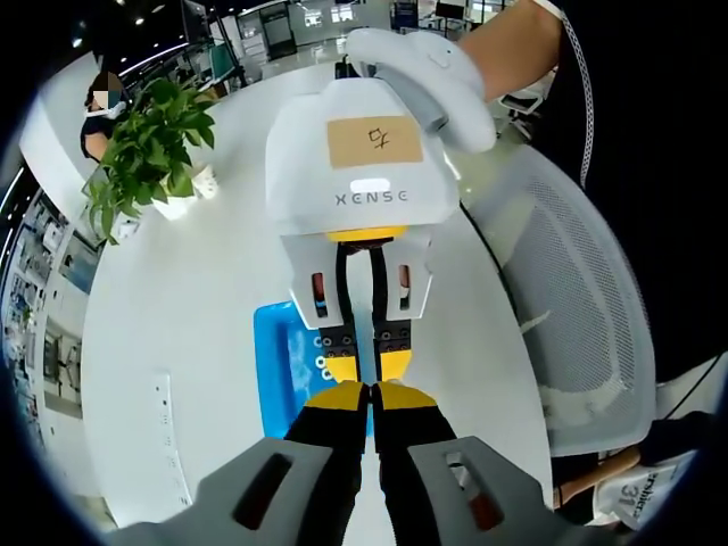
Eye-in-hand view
Is the spot at pixel (229, 364) or the spot at pixel (474, 247) the nearer one? Answer in JSON.

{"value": "spot at pixel (229, 364)"}

whats closer to the camera the spot at pixel (502, 246) or the spot at pixel (504, 110)
Answer in JSON.

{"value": "spot at pixel (502, 246)"}

The spot at pixel (497, 258) or the spot at pixel (273, 168): which one is farther away from the camera? Answer in JSON.

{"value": "spot at pixel (497, 258)"}

How distant is the spot at pixel (497, 258) from the spot at pixel (504, 110)? [cm] Answer in JSON.

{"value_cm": 216.6}

Distance of the spot at pixel (216, 369) from the lens? [cm] Answer in JSON.

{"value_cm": 29.0}

I'd like to know the distance between the spot at pixel (502, 246) and the spot at pixel (229, 364). [cm] Answer in JSON.

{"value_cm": 46.8}

